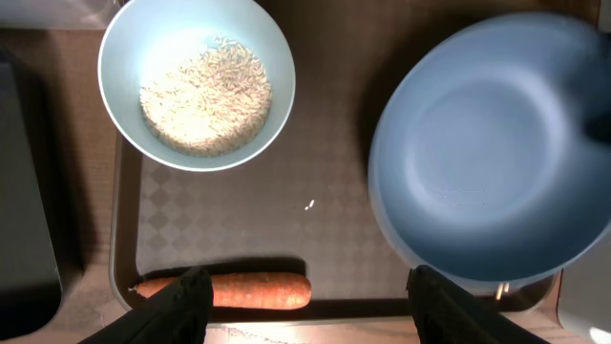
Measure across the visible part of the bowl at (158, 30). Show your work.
Real size ≈ 11.8 cm
Edge pixels: (99, 85), (294, 85)
Size in pixels = 294 − 99 = 195 px
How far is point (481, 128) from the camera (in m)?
0.28
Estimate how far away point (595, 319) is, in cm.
30.3
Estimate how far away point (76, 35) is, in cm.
22.1
